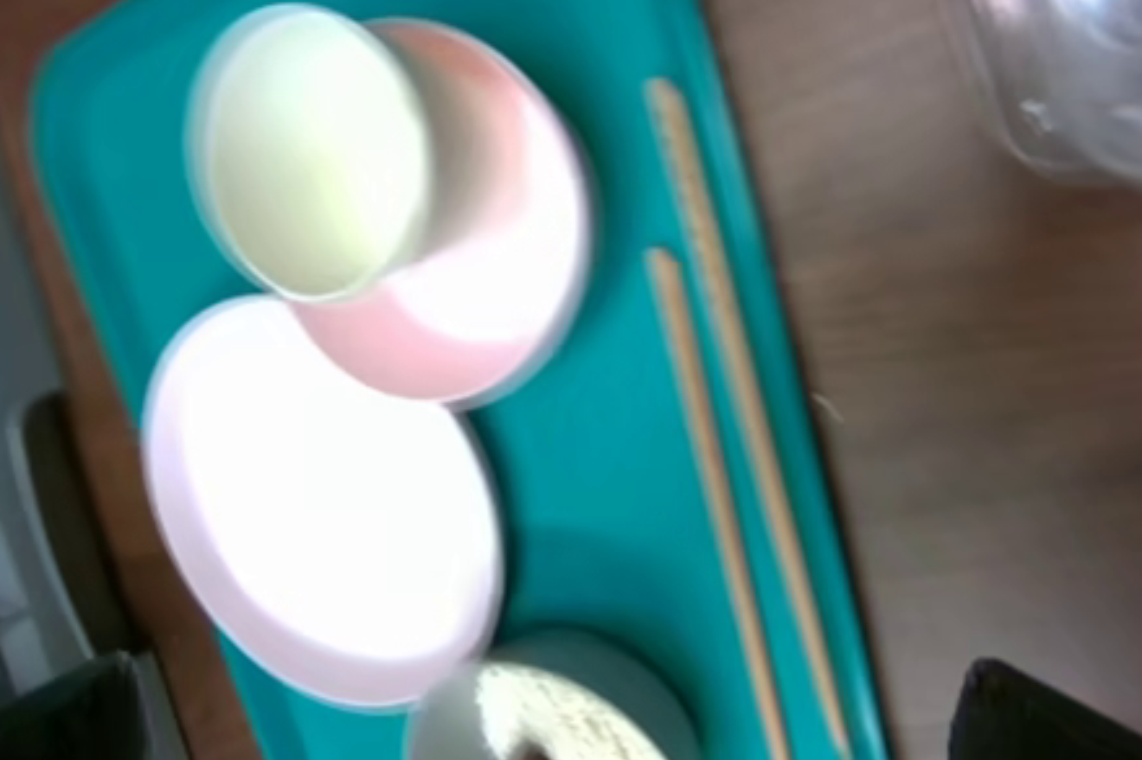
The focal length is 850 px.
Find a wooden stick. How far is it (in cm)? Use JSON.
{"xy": [665, 97], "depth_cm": 26.2}
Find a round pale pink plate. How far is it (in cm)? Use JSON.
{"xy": [445, 335], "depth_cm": 30.4}
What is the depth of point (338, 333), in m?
0.295
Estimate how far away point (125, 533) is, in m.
0.455
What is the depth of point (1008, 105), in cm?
23.1
